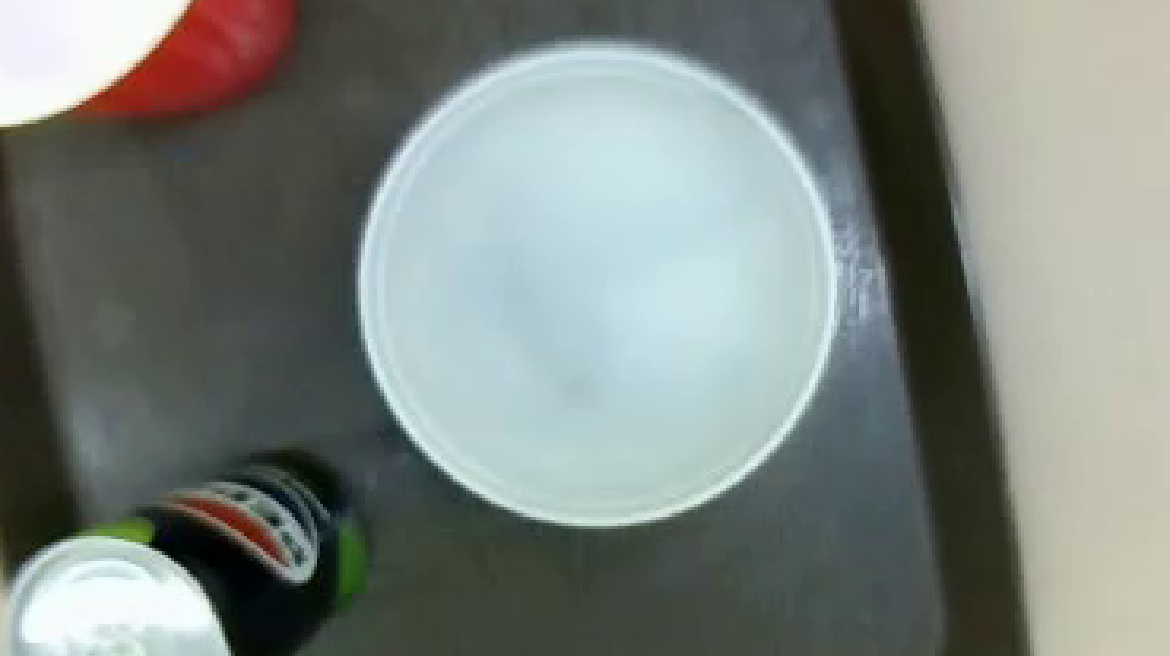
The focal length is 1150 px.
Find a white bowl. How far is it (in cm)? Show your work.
Pixel: (600, 258)
Opposite edges: (597, 45), (597, 524)
Apparent size = 524 - 45 = 479 px
Actual size ≈ 11.3 cm
Distance from the camera = focal length · actual size / apparent size = 1150 · 11.3 / 479 = 27.1 cm
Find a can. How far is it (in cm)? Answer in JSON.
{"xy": [150, 622], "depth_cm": 21.5}
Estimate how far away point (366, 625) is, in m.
0.33
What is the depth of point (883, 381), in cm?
31.1
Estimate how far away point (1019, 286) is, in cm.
31.6
